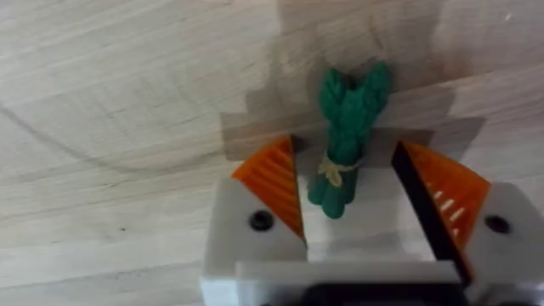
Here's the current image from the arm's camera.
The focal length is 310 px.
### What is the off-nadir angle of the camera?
33°

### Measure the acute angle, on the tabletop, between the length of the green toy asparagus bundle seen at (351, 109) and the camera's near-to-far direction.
11°

